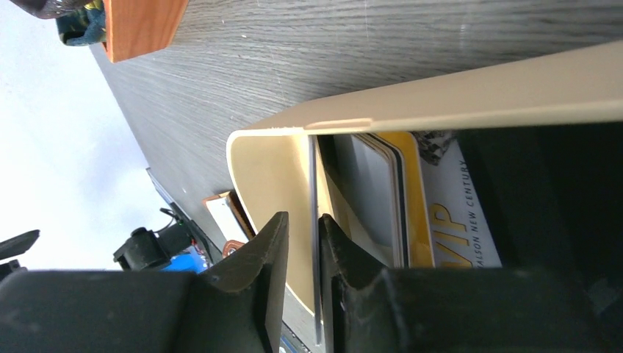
Left or right: which way must the jaws travel to line up with the beige tray at column 561, row 88?
right

